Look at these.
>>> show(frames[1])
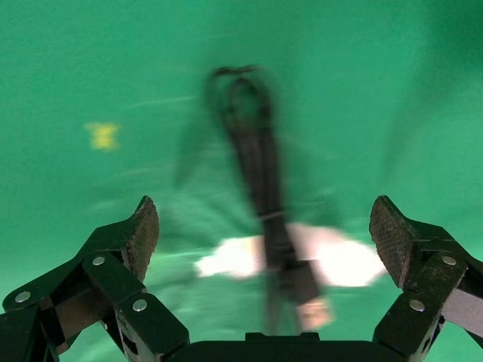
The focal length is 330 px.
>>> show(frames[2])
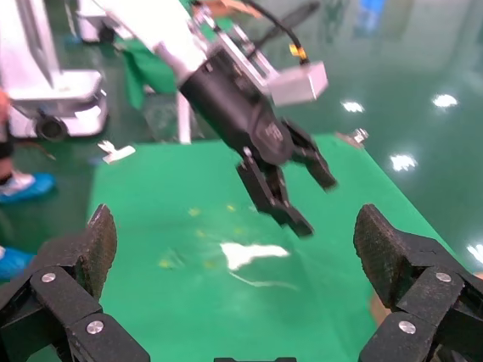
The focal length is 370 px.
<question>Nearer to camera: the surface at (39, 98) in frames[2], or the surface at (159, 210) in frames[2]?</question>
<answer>surface at (159, 210) in frames[2]</answer>
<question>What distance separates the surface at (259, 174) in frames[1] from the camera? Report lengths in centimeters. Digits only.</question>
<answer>17.3</answer>
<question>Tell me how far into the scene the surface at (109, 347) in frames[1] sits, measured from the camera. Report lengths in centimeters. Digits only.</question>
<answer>17.5</answer>
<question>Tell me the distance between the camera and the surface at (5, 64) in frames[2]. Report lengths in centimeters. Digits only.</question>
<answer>193.0</answer>
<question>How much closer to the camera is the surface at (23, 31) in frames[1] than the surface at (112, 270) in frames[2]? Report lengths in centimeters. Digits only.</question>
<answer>38.1</answer>
